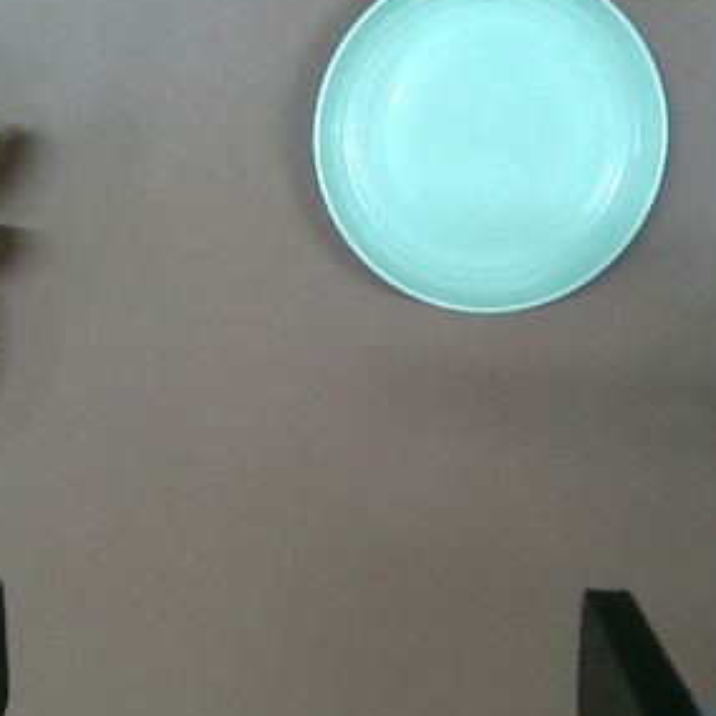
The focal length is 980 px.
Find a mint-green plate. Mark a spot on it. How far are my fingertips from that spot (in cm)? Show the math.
Where the fingertips would meet: at (294, 645), depth: about 16.4 cm
Mint-green plate: at (490, 134), depth: about 57.1 cm
Forward = object depth - fingertip depth = 57.1 - 16.4 = 40.7 cm
Right of the fingertips: about 8.9 cm
Down from the fingertips: about -14.4 cm
Straight-line distance = sqrt(forward^2 + right^2 + down^2) = sqrt(40.7^2 + 8.9^2 + (-14.4)^2) = 44.1 cm
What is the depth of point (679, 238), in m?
0.58
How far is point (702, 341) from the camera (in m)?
0.59
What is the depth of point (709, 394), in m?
0.60
